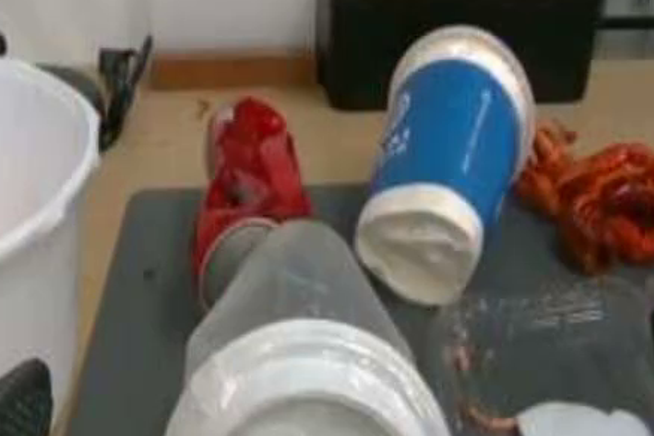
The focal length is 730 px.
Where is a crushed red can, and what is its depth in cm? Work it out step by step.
Position in the image: (254, 172)
Edge pixels: (204, 199), (309, 212)
Size in pixels = √((309 − 204)² + (212 − 199)²) = 106 px
True size ≈ 5.8 cm
Depth = focal length × true size / size in pixels = 730 × 5.8 / 106 = 39.9 cm
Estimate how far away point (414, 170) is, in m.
0.385
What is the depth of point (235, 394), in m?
0.208
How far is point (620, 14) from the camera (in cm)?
273.9
